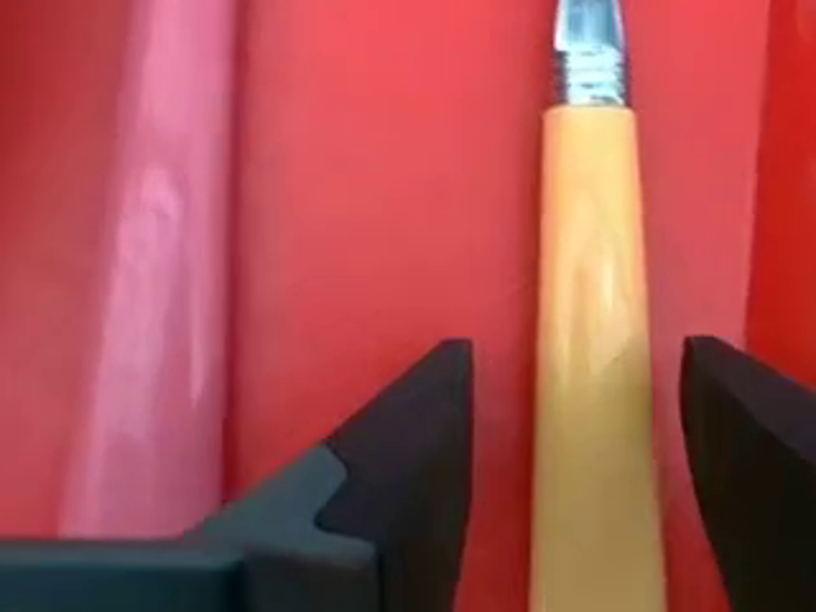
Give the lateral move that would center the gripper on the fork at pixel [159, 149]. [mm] left 51 millimeters
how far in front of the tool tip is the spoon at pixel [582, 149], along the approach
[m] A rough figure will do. 0.01 meters
